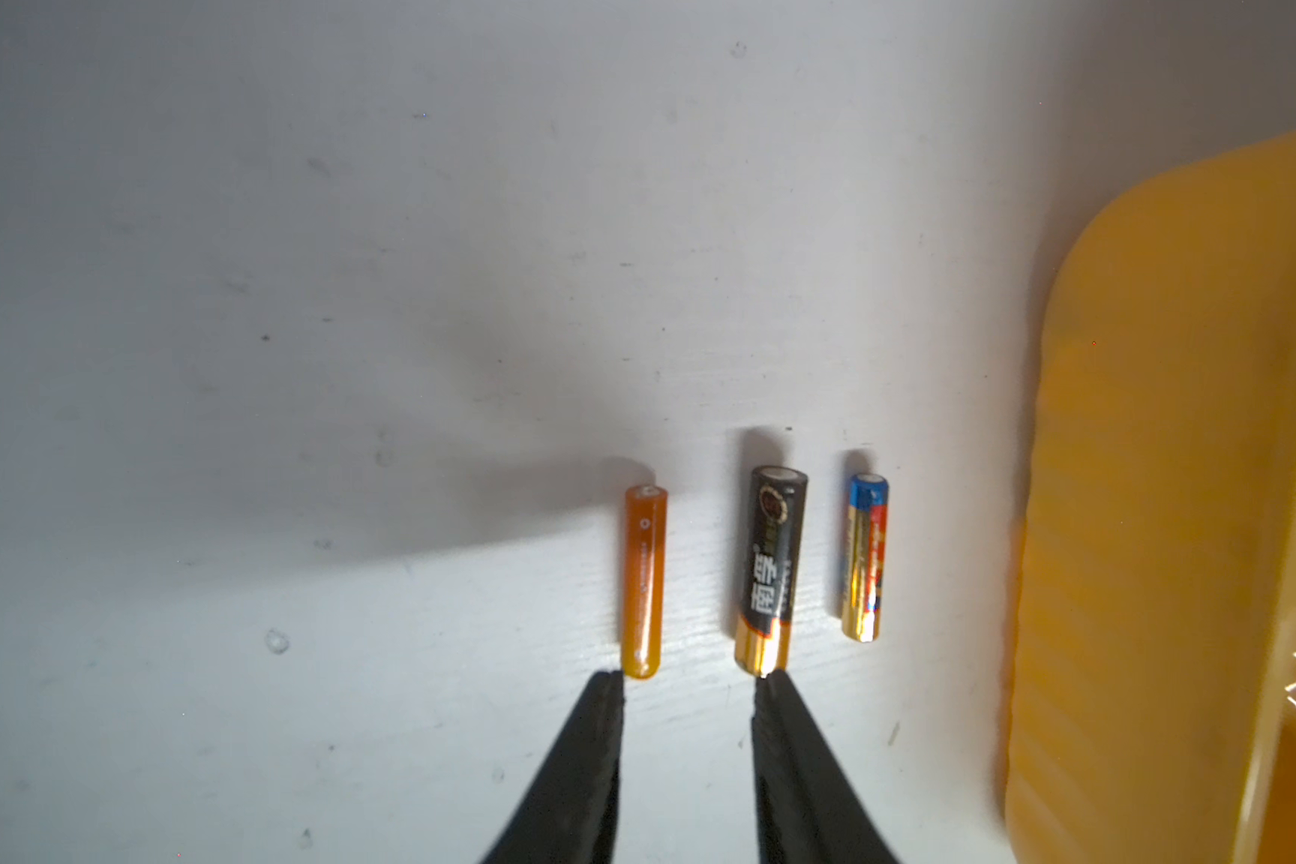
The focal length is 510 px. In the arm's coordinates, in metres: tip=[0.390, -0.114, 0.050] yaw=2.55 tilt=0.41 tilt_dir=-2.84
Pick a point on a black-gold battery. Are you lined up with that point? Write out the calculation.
Black-gold battery: pixel (777, 484)
Spot straight below the gripper: (662, 608)
Offset right in the picture ≈ 0.027 m
Offset up in the picture ≈ 0.029 m
Picture right, in the arm's axes = (cos(yaw), sin(yaw)) = (cos(2.55), sin(2.55)) = (-0.830, 0.558)
Picture up, in the arm's axes = (-sin(yaw), cos(yaw)) = (-0.558, -0.830)
Move = offset right × picture right + offset up × picture up = 0.027 × (-0.830, 0.558) + 0.029 × (-0.558, -0.830) = (-0.039, -0.009) m
Goal = tip + move = (0.390, -0.114) + (-0.039, -0.009) = (0.351, -0.123) m
Distance to move = √((-0.039)² + (-0.009)²) = 0.040 m
Lined up (within 0.02 m)? 0.040 ≥ 0.02, so no
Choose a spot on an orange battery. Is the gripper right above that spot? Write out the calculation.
Orange battery: pixel (647, 499)
Spot straight below the gripper: (662, 608)
Offset right in the picture ≈ -0.003 m
Offset up in the picture ≈ 0.027 m
Picture right, in the arm's axes = (cos(yaw), sin(yaw)) = (cos(2.55), sin(2.55)) = (-0.830, 0.558)
Picture up, in the arm's axes = (-sin(yaw), cos(yaw)) = (-0.558, -0.830)
Move = offset right × picture right + offset up × picture up = -0.003 × (-0.830, 0.558) + 0.027 × (-0.558, -0.830) = (-0.013, -0.024) m
Goal = tip + move = (0.390, -0.114) + (-0.013, -0.024) = (0.377, -0.138) m
Distance to move = √((-0.013)² + (-0.024)²) = 0.027 m
Lined up (within 0.02 m)? 0.027 ≥ 0.02, so no
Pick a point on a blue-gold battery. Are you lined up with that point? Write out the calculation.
Blue-gold battery: pixel (867, 487)
Spot straight below the gripper: (662, 608)
Offset right in the picture ≈ 0.055 m
Offset up in the picture ≈ 0.025 m
Picture right, in the arm's axes = (cos(yaw), sin(yaw)) = (cos(2.55), sin(2.55)) = (-0.830, 0.558)
Picture up, in the arm's axes = (-sin(yaw), cos(yaw)) = (-0.558, -0.830)
Move = offset right × picture right + offset up × picture up = 0.055 × (-0.830, 0.558) + 0.025 × (-0.558, -0.830) = (-0.060, 0.010) m
Goal = tip + move = (0.390, -0.114) + (-0.060, 0.010) = (0.330, -0.104) m
Distance to move = √((-0.060)² + 0.010²) = 0.061 m
Lined up (within 0.02 m)? 0.061 ≥ 0.02, so no
